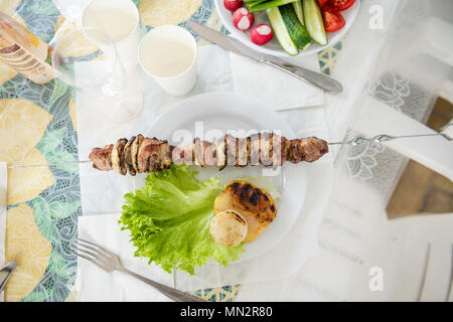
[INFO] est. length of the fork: 0.175 m.
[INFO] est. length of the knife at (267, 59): 0.215 m.
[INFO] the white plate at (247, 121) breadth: 0.196 m.
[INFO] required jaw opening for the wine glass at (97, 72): 0.067 m.
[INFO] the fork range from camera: 0.527 m.
